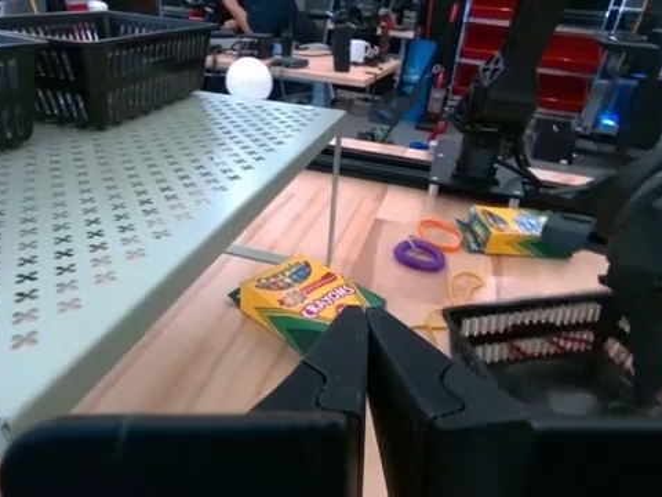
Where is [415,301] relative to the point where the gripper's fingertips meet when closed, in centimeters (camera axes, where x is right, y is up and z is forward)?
(6.8, -2.8, 29.4)

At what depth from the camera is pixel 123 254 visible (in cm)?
15.8

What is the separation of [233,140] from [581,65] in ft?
12.311

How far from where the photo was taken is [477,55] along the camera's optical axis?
3.741m

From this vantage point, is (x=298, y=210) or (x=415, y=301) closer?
(x=415, y=301)

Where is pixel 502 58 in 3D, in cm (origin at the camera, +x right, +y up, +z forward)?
(20.0, 22.1, 52.3)

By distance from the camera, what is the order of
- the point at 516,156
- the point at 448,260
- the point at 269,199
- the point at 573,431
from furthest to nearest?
1. the point at 516,156
2. the point at 448,260
3. the point at 269,199
4. the point at 573,431

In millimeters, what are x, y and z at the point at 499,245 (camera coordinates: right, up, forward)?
(182, 4, 483)

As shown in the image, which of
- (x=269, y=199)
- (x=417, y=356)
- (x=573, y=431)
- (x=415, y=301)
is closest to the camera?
(x=573, y=431)

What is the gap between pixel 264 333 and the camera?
0.351 metres

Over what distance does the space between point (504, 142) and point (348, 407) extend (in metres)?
0.601

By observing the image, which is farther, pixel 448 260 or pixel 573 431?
pixel 448 260

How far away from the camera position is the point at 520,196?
586 mm

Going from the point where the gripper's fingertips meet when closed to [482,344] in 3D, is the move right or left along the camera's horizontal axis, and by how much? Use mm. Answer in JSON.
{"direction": "right", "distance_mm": 105}

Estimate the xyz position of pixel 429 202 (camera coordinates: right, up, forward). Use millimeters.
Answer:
(130, 61, 594)

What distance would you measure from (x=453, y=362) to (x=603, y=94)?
392.4 cm

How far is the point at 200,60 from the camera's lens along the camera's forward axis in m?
0.359

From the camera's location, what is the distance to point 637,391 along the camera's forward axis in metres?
0.252

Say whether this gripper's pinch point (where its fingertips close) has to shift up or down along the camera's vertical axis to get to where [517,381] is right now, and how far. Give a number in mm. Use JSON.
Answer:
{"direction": "down", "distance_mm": 77}

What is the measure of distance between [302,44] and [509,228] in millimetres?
2038

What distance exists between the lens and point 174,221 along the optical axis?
0.183 meters

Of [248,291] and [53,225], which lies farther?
[248,291]

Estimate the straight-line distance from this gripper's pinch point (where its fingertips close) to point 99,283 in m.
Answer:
0.090

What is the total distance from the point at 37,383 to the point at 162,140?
0.195 metres

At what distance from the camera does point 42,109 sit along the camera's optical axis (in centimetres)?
27.3

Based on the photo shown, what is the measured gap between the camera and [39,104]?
271mm

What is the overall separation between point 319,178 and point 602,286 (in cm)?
37.3
